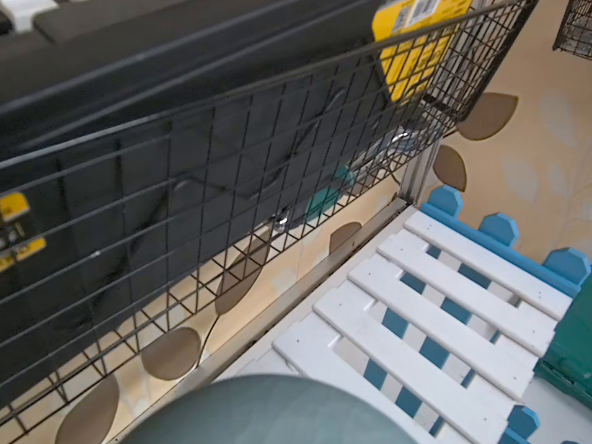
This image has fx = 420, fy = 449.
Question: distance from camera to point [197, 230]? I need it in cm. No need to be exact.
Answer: 13 cm

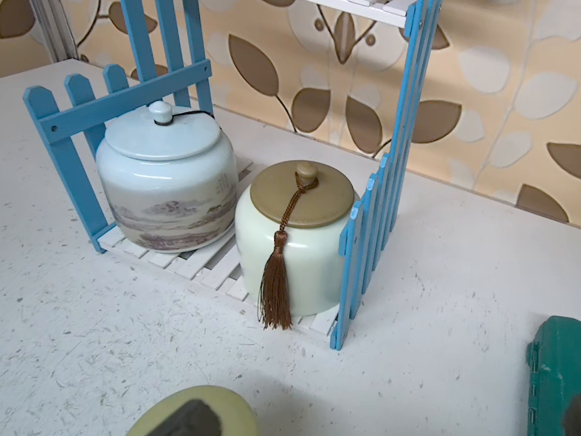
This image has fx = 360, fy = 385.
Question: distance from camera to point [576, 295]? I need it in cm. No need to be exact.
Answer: 41 cm

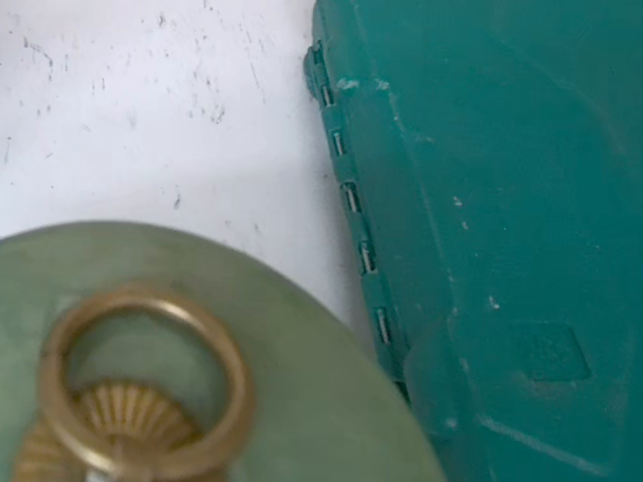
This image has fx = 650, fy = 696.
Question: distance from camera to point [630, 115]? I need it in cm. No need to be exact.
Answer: 28 cm

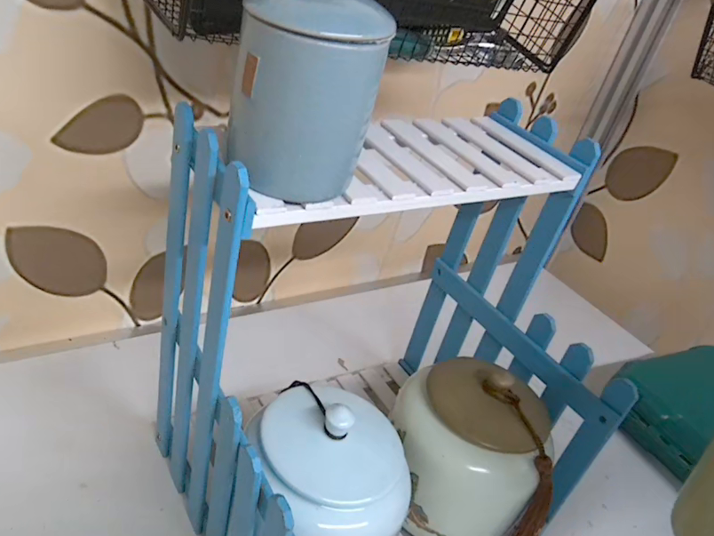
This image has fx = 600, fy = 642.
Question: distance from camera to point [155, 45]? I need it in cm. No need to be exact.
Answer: 51 cm

